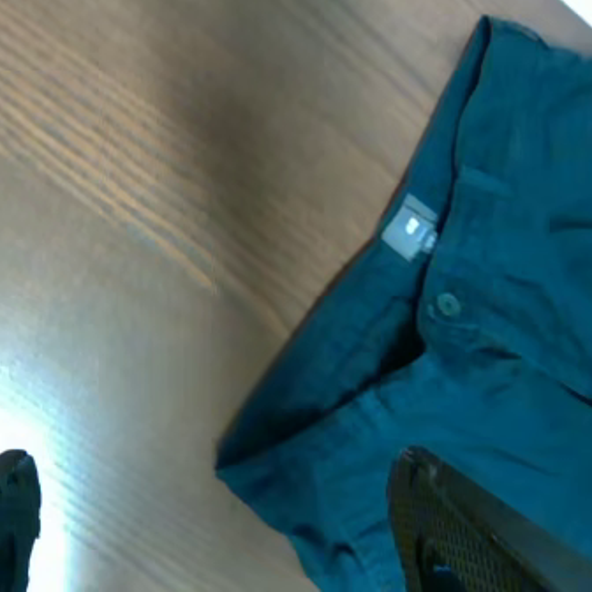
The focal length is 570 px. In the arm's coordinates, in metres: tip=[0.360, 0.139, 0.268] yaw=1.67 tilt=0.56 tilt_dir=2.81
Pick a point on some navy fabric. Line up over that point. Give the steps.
Navy fabric: at (582, 386)
Spot straight below the gripper: (103, 349)
Offset right in the picture: about 0.356 m
Offset up in the picture: about -0.031 m
Picture right, in the arm's axes = (cos(yaw), sin(yaw)) = (cos(1.67), sin(1.67)) = (-0.099, 0.995)
Picture up, in the arm's axes = (-sin(yaw), cos(yaw)) = (-0.995, -0.099)
Move = offset right * picture right + offset up * picture up = 0.356 * (-0.099, 0.995) + (-0.031) * (-0.995, -0.099) = (-0.004, 0.357) m
New position = tip + move = (0.360, 0.139) + (-0.004, 0.357) = (0.356, 0.496) m
Distance to move = sqrt((-0.004)^2 + 0.357^2) = 0.357 m
Lined up to begin with (within 0.02 m)? 0.357 >= 0.02, so no
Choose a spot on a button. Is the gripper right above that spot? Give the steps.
Button: at (448, 302)
Spot straight below the gripper: (103, 349)
Offset right in the picture: about 0.242 m
Offset up in the picture: about 0.032 m
Picture right, in the arm's axes = (cos(yaw), sin(yaw)) = (cos(1.67), sin(1.67)) = (-0.099, 0.995)
Picture up, in the arm's axes = (-sin(yaw), cos(yaw)) = (-0.995, -0.099)
Move = offset right * picture right + offset up * picture up = 0.242 * (-0.099, 0.995) + 0.032 * (-0.995, -0.099) = (-0.056, 0.238) m
New position = tip + move = (0.360, 0.139) + (-0.056, 0.238) = (0.304, 0.377) m
Distance to move = sqrt((-0.056)^2 + 0.238^2) = 0.244 m
Lined up (within 0.02 m)? 0.244 >= 0.02, so no
